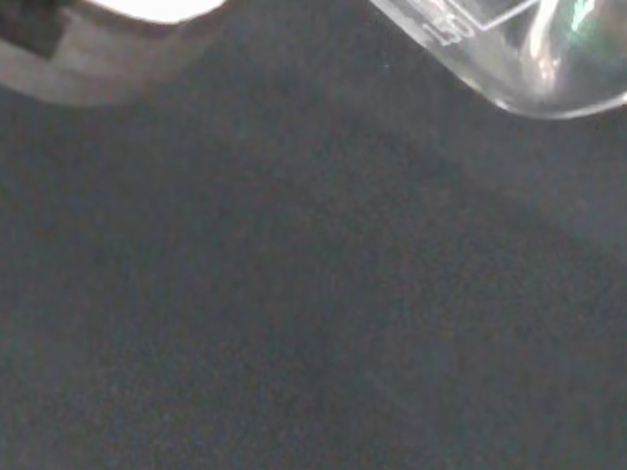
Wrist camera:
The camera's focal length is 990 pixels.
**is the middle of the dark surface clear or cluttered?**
clear, nothing on it

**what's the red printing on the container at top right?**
The printing is white, not red

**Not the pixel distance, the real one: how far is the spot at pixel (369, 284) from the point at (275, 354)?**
31 millimetres.

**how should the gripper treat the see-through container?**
grip gently, it may be breakable

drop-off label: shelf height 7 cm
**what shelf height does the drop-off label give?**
7 cm

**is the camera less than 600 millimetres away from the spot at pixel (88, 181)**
Yep.

